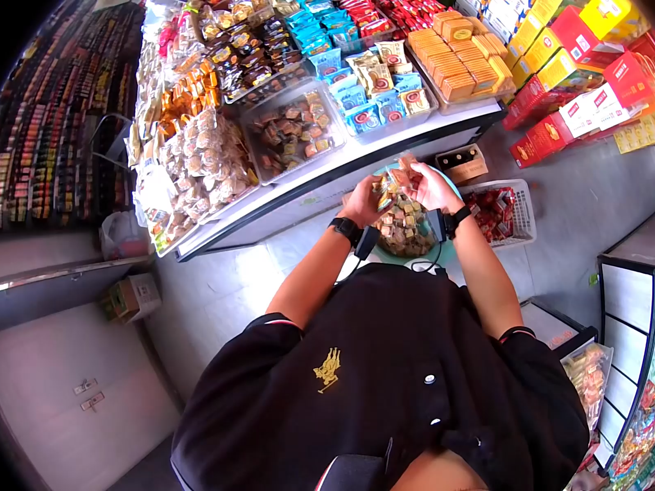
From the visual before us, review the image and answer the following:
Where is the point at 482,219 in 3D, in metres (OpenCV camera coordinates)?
(0.878, -0.161, 1.240)

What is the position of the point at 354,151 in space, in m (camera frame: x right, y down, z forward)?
(0.087, -0.313, 0.797)

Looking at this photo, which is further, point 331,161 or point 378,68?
point 331,161

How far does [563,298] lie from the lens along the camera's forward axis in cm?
110.9

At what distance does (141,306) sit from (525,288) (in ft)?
11.100

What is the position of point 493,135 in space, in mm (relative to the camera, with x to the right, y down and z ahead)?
(1154, -805, 1378)

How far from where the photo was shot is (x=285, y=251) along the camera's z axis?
1.614m

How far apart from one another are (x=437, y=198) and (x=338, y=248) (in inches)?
9.26

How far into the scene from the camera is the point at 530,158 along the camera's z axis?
106.1 cm

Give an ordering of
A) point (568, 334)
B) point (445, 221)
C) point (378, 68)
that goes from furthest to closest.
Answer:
point (568, 334) > point (378, 68) > point (445, 221)

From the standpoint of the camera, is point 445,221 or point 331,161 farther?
point 331,161

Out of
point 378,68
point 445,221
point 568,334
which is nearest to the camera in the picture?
point 445,221

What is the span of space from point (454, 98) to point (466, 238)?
1.572 ft

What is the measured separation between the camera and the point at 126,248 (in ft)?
6.013

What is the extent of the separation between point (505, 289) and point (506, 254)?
1.249 m

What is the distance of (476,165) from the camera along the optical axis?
3.413 feet

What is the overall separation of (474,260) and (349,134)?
51.8 cm

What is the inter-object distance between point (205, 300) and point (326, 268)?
1830mm

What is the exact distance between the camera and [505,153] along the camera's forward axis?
1327 mm

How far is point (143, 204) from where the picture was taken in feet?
2.987

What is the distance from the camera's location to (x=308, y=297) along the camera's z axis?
1.332 ft

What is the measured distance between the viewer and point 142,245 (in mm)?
2097
